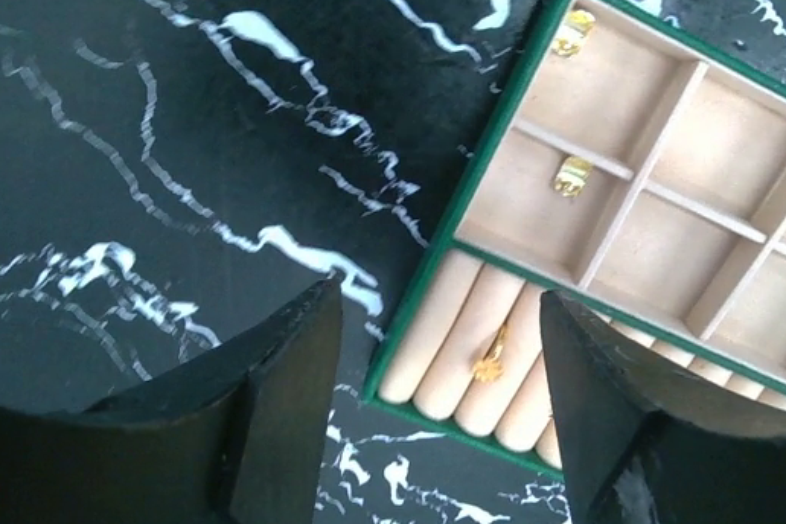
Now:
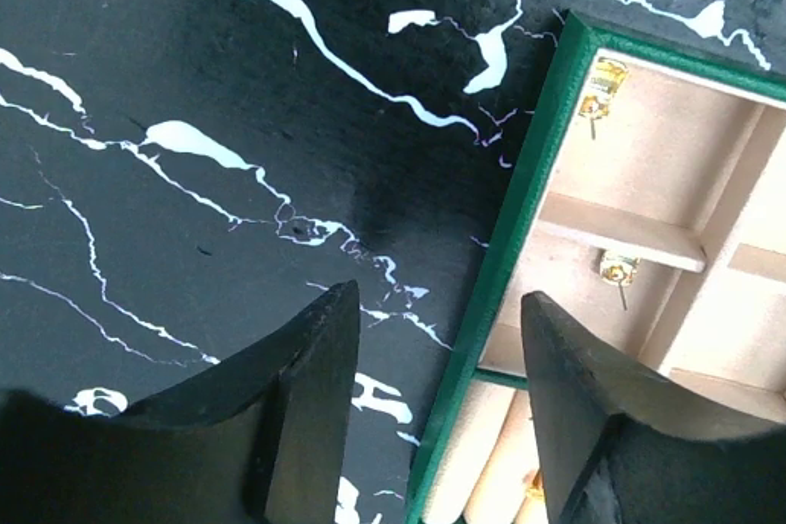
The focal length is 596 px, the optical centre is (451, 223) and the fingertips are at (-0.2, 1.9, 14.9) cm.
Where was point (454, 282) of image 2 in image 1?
[439, 183]
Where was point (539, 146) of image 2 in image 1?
[520, 75]
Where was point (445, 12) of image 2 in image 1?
out of view
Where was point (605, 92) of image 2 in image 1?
[576, 35]
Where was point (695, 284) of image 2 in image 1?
[621, 196]
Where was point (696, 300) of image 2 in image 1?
[621, 213]
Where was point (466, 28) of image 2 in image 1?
out of view
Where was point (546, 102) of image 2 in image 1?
[532, 43]
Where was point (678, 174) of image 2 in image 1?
[620, 113]
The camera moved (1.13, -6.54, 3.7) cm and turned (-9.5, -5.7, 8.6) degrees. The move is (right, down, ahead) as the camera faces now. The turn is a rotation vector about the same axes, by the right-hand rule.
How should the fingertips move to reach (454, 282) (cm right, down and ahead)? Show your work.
Match in image 1: (439, 183)
Lens distortion: small
Corrected for the turn = (439, 183) rotated by (9.5, 5.7, -8.6) degrees = (485, 80)
Disparity in y = 80 - 282 = -202 px
Pixels from centre = 80 - 223 = -143 px
Depth = (focal length * move down - pixels from centre * move ahead) / disparity = (596 * (-6.54) - (-143) * 3.7) / (-202) = (-3897.84 - (-529.1)) / (-202) = -3368.74 / (-202) = 16.7 cm
Right of the camera = (x - centre x) * depth / focal length = (454 - 451) * 16.7 / 596 = 0.1 cm
Down from the camera = (y - centre y) * depth / focal length = (282 - 223) * 16.7 / 596 = 1.7 cm
Offset = (right, down, depth) - fingertips = (0.1, 1.7, 16.7) - (-0.2, 1.9, 14.9) = (0.3, -0.2, 1.8) cm
If I closed now, would that point be between the fingertips? maybe
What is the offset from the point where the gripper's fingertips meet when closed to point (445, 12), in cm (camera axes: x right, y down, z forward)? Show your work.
Match in image 1: out of view, so can't triangulate
Depth by eye ≈ 13.4 cm
Right of the camera = (x - centre x) * depth / focal length = (445 - 451) * 13.4 / 596 = -0.1 cm
Down from the camera = (y - centre y) * depth / focal length = (12 - 223) * 13.4 / 596 = -4.7 cm
Offset = (right, down, depth) - fingertips = (-0.1, -4.7, 13.4) - (-0.2, 1.9, 14.9) = (0.1, -6.6, -1.5) cm
If I closed now, would that point be between the fingertips? no
